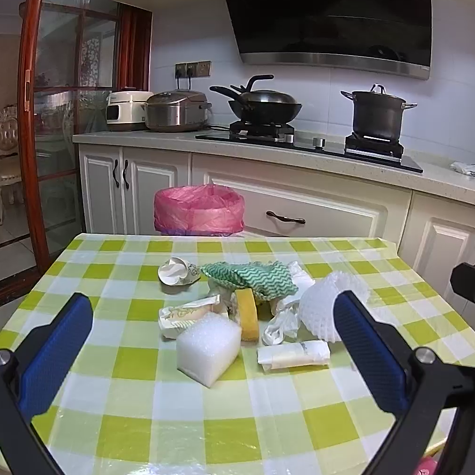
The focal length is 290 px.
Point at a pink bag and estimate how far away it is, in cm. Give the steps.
Location: (198, 210)
Endpoints: (153, 209), (244, 210)
Apparent size = √((244 − 153)² + (210 − 209)²) = 91 px
Physical size ≈ 23.4 cm
Depth = focal length × physical size / apparent size = 290 × 23.4 / 91 = 74.6 cm
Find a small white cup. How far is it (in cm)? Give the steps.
Location: (175, 271)
Endpoints: (159, 266), (196, 281)
Apparent size = √((196 − 159)² + (281 − 266)²) = 40 px
Physical size ≈ 7.1 cm
Depth = focal length × physical size / apparent size = 290 × 7.1 / 40 = 51.5 cm
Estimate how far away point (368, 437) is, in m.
0.217
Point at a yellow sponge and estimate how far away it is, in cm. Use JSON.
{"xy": [248, 314], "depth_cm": 36.7}
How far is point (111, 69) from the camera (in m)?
1.628
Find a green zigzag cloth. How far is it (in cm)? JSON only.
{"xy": [253, 276], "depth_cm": 40.2}
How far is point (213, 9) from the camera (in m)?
1.359
